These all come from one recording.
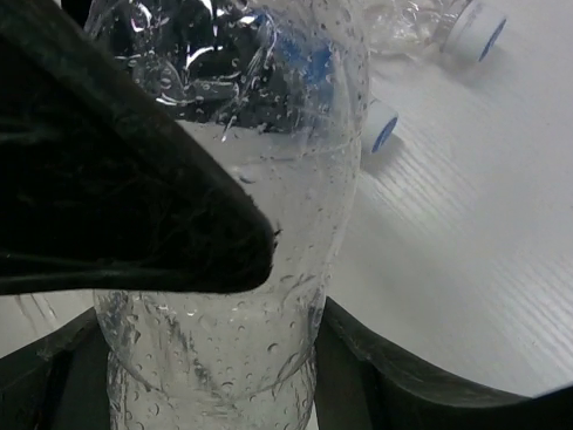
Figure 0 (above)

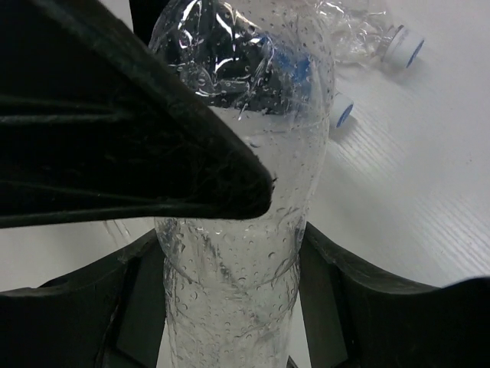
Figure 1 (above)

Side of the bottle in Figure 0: right.
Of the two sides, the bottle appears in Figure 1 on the right.
